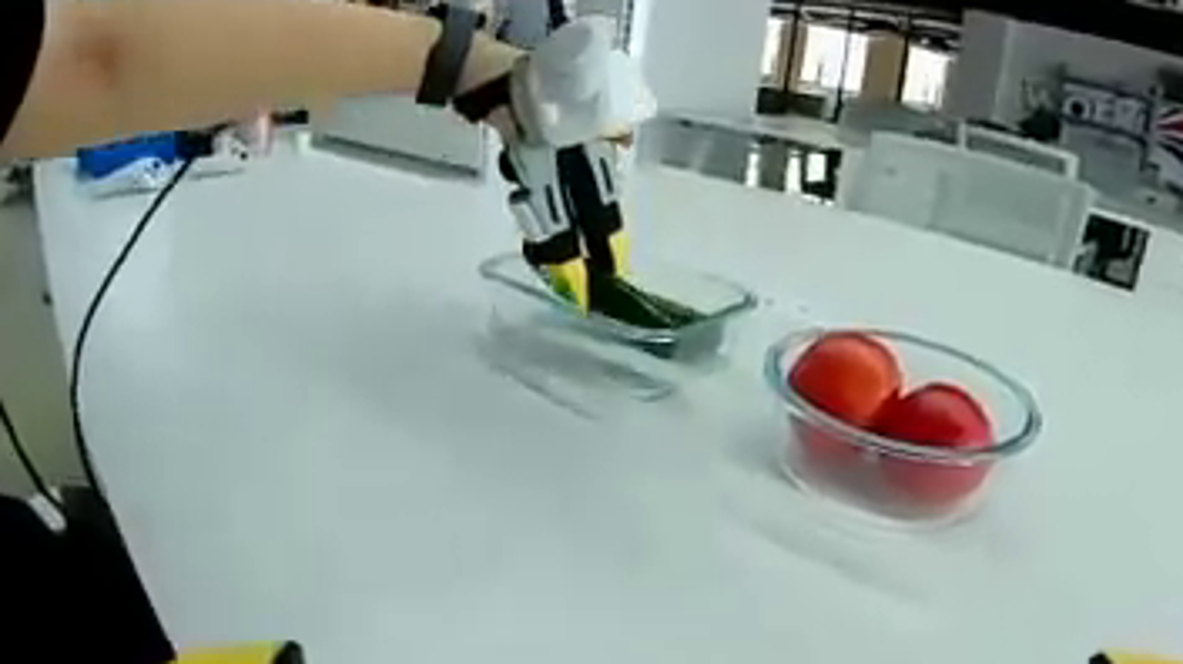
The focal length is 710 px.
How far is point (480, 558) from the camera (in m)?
0.310
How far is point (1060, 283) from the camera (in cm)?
98.2
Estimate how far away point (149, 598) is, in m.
0.228
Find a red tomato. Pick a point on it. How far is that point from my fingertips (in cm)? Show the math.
Where the fingertips would meet: pixel (759, 609), depth ≈ 12.8 cm
Red tomato: pixel (846, 370), depth ≈ 40.6 cm
Ahead = object depth − fingertip depth = 40.6 − 12.8 = 27.8 cm
Right of the fingertips ≈ 7.3 cm
Down from the fingertips ≈ -2.7 cm
Straight-line distance = √(ahead² + right² + down²) = √(27.8² + 7.3² + (-2.7)²) = 28.9 cm
